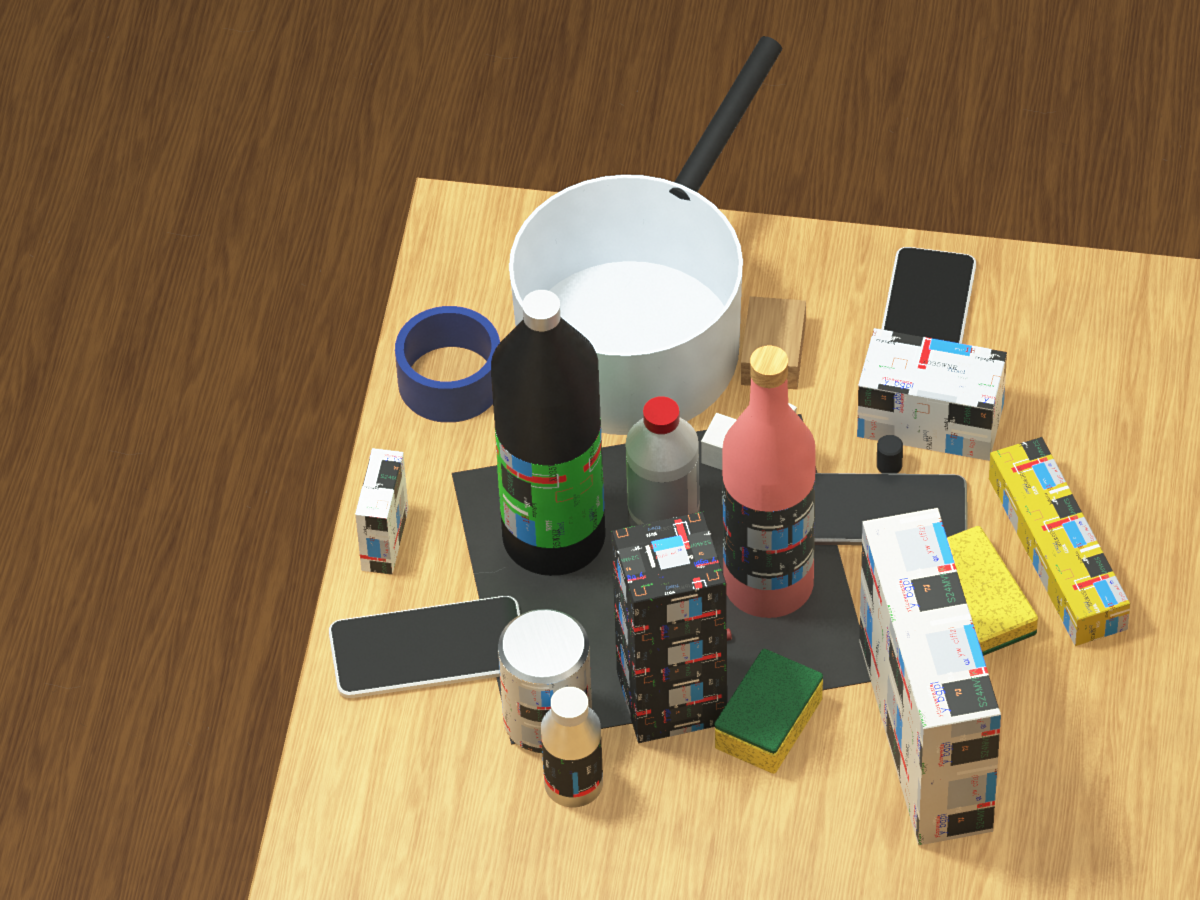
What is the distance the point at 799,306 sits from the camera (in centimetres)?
439.5

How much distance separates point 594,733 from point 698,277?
548 millimetres

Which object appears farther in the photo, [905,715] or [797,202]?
[797,202]

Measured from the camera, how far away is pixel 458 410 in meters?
4.355

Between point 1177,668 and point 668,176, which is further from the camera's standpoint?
point 668,176

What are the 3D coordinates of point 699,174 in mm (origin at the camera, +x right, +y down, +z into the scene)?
(86, -239, 4380)

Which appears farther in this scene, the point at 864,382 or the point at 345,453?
the point at 345,453

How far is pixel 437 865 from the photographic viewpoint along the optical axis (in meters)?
4.093

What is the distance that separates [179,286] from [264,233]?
0.115m

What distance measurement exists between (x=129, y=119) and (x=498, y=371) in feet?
5.237

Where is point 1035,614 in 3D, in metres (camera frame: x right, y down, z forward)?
(0.363, 0.137, 4.199)

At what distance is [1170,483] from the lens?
14.134ft

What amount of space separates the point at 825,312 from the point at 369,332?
42.13 inches

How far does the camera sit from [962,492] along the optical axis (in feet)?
14.094

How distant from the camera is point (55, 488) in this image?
5.288 meters

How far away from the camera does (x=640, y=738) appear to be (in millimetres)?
4152

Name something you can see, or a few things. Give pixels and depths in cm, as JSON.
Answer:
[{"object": "pot", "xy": [647, 272], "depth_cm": 445.8}]

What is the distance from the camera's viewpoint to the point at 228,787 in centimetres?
505.5
